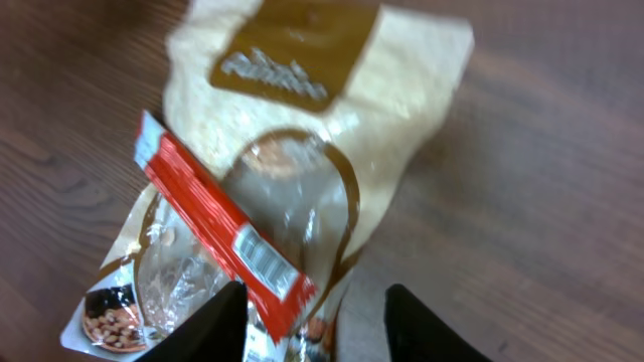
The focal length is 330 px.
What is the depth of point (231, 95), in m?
0.157
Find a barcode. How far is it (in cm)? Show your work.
Location: (272, 269)
Endpoints: (253, 273), (275, 250)
Size in pixels = √((275 - 253)² + (273 - 250)²) = 32 px
Real size ≈ 1.3 cm
Depth = focal length · real size / size in pixels = 330 · 1.3 / 32 = 13.4 cm
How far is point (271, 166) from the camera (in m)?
0.158
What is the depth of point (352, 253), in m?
0.166
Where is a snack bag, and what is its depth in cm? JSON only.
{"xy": [312, 85], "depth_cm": 15.2}
